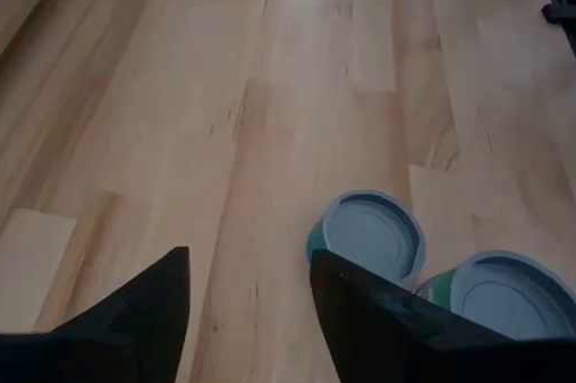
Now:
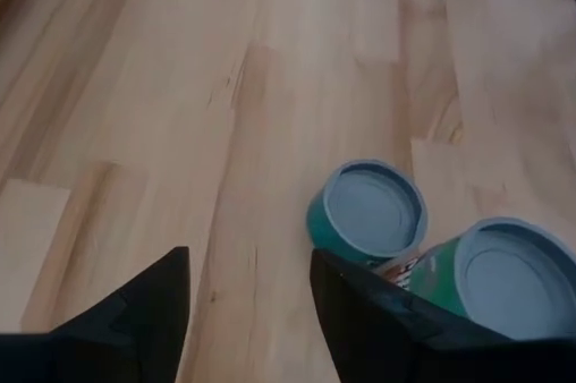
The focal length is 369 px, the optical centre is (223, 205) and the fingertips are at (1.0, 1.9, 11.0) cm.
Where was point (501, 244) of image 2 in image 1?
[498, 276]
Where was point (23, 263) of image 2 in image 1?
[28, 292]
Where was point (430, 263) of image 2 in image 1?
[427, 294]
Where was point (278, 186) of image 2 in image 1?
[278, 216]
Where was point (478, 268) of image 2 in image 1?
[475, 299]
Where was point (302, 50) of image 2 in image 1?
[300, 83]
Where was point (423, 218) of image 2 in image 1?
[421, 247]
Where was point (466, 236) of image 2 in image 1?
[462, 268]
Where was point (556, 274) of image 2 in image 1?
[552, 307]
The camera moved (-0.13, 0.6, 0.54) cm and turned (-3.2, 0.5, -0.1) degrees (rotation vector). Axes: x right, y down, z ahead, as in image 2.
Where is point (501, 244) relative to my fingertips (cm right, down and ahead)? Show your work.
Same point in image 1: (498, 276)
Lens distortion: small
Without the rotation = (498, 276) rotated by (3.2, -0.5, 0.1) degrees = (490, 255)
Disparity in x = 490 - 501 = -11 px
Pixels from centre = 490 - 223 = 267 px
Depth = (focal length * move right - pixels from centre * move ahead) / disparity = (369 * (-0.13) - 267 * 0.54) / (-11) = (-47.97 - 144.18) / (-11) = -192.15 / (-11) = 17.5 cm
Right of the camera: about 13.4 cm
Down from the camera: about 1.9 cm
Offset = (right, down, depth) - fingertips = (13.4, 1.9, 17.5) - (1.0, 1.9, 11.0) = (12.4, 0.0, 6.5) cm
Would closing now pinch that exact spot? no
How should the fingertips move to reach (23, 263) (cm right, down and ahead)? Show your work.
Same point in image 1: (28, 292)
Lens distortion: small
Without the rotation = (28, 292) rotated by (3.2, -0.5, 0.1) degrees = (26, 271)
Disparity in y = 271 - 263 = 8 px, too small to triangulate
Depth: about 21.5 cm
Right of the camera = (x - centre x) * depth / focal length = (23 - 223) * 21.5 / 369 = -11.7 cm
Down from the camera = (y - centre y) * depth / focal length = (263 - 205) * 21.5 / 369 = 3.4 cm
Offset = (right, down, depth) - fingertips = (-11.7, 3.4, 21.5) - (1.0, 1.9, 11.0) = (-12.7, 1.5, 10.5) cm
Would closing now pinch that exact spot? no
